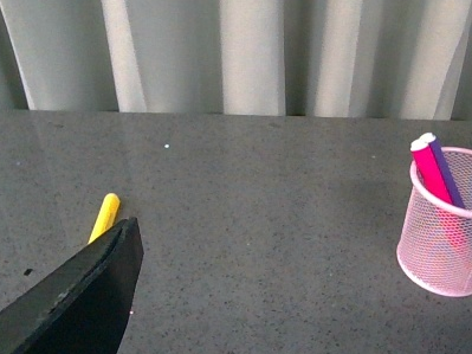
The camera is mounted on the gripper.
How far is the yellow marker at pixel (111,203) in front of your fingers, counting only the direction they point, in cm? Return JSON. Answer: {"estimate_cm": 30.0}
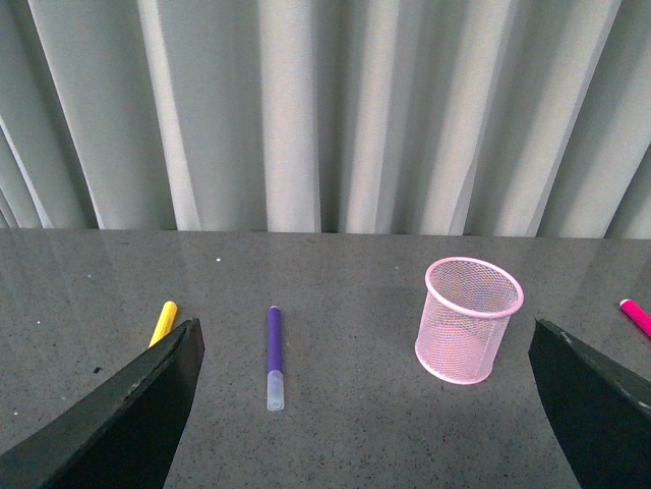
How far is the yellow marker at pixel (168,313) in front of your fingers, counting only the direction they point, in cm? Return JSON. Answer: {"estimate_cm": 28.7}
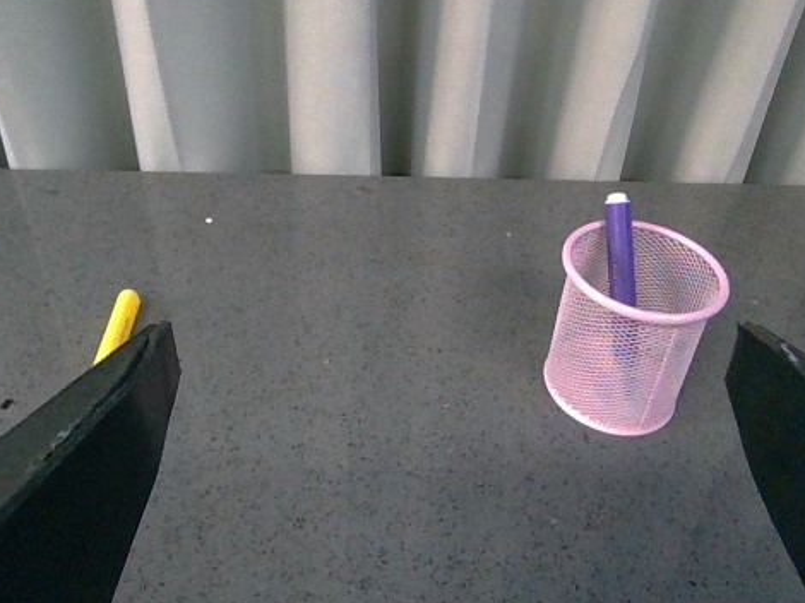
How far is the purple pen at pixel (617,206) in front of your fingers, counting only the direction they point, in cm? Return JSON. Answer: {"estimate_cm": 27.0}
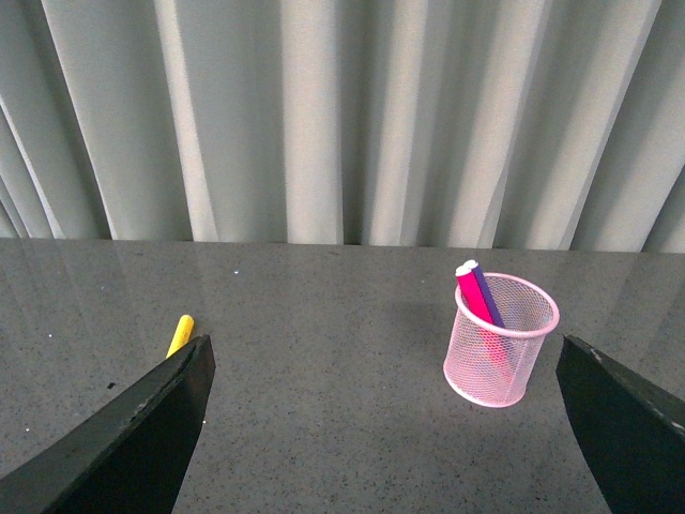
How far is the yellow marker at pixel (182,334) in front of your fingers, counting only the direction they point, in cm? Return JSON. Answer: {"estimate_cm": 28.2}
